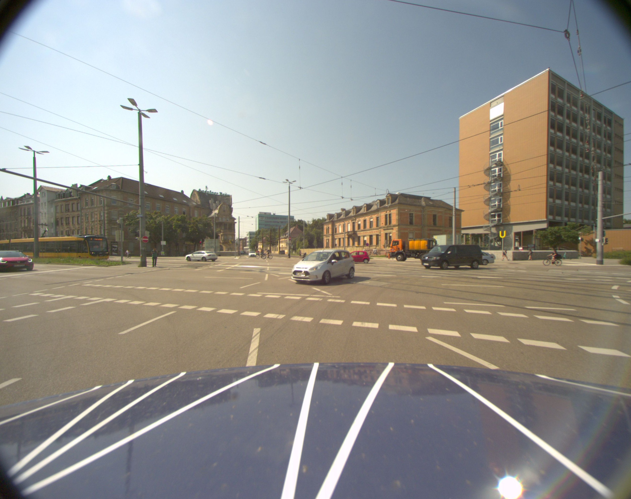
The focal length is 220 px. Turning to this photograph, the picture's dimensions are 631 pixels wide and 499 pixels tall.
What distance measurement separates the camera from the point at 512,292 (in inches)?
340

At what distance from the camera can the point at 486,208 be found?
5557 cm

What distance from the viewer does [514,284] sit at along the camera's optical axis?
1048cm

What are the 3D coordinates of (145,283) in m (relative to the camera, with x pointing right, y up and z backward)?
(-8.63, -1.61, -11.20)

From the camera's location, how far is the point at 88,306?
22.7ft

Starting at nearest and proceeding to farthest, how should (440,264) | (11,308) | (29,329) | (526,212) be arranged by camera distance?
(29,329) < (11,308) < (440,264) < (526,212)

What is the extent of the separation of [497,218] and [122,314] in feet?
227

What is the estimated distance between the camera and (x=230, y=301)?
722 cm

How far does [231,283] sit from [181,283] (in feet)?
8.18

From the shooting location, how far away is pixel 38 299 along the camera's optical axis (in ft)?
26.6

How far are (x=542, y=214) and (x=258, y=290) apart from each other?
62290 millimetres

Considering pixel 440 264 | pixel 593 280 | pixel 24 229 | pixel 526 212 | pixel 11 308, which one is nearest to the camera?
pixel 11 308

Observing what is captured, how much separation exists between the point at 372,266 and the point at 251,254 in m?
38.5

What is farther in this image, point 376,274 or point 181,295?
point 376,274

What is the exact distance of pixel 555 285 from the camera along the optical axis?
1012 cm

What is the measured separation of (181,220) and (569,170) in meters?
93.3

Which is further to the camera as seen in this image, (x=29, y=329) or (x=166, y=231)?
(x=166, y=231)

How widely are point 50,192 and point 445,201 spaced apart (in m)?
103

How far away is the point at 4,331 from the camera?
4.86m

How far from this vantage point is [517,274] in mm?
14272

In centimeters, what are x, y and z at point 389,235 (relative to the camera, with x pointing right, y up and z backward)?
(1576, 350, -4812)

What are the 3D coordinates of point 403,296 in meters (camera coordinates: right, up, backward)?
(3.10, -1.59, -7.90)

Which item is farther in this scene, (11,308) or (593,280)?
(593,280)
